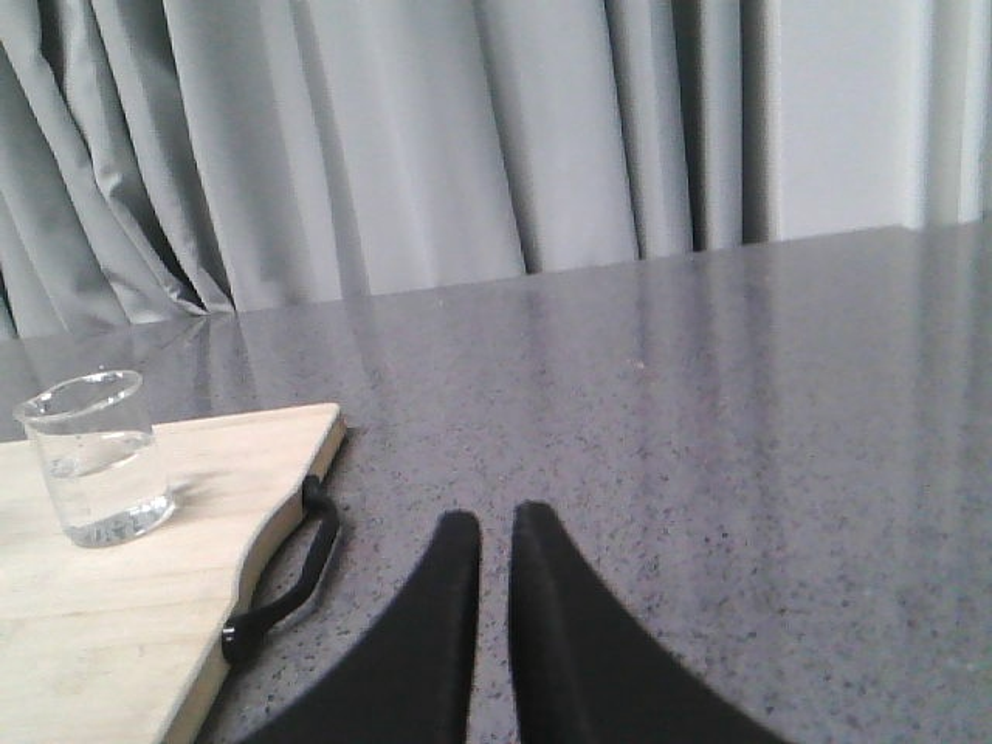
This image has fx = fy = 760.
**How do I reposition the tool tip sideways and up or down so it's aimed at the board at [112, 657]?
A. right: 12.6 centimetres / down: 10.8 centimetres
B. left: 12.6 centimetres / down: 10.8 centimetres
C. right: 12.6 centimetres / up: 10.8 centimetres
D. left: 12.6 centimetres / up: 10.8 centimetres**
B

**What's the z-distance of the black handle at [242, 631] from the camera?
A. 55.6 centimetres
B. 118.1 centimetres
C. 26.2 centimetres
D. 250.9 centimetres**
C

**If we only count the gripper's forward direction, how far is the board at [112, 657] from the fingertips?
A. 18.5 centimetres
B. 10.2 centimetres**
B

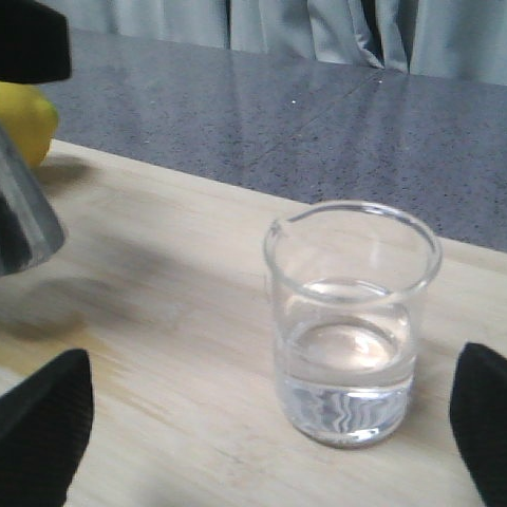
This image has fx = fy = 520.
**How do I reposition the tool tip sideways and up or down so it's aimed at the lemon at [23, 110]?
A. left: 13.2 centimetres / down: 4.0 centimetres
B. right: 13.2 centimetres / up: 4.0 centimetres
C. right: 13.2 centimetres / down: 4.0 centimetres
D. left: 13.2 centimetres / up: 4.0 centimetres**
D

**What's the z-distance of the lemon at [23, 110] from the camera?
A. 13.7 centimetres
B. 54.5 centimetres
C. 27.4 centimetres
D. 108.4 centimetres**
C

